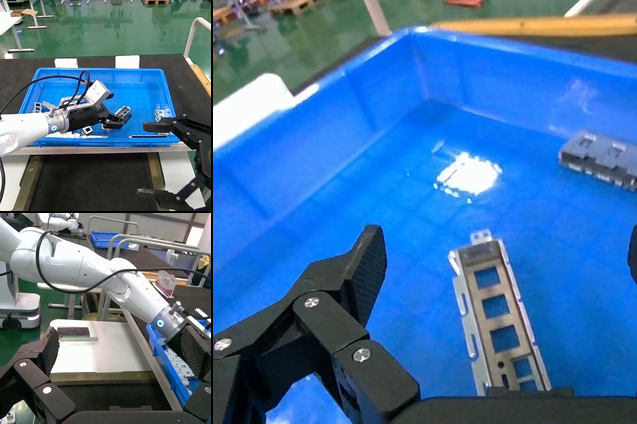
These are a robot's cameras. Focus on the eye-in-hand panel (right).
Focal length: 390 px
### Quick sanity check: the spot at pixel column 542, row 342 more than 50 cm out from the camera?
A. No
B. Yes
A

